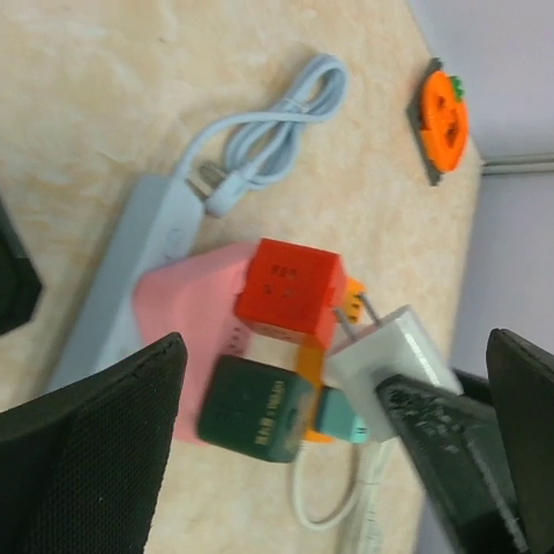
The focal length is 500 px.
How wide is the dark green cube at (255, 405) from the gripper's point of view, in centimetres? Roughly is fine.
7 centimetres
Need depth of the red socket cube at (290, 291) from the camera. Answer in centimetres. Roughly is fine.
34 centimetres
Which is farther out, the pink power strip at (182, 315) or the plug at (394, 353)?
the pink power strip
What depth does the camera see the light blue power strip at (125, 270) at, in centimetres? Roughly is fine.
28 centimetres
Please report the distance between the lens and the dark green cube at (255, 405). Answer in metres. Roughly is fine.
0.31 metres
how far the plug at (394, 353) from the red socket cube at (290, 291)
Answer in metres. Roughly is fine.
0.15 metres
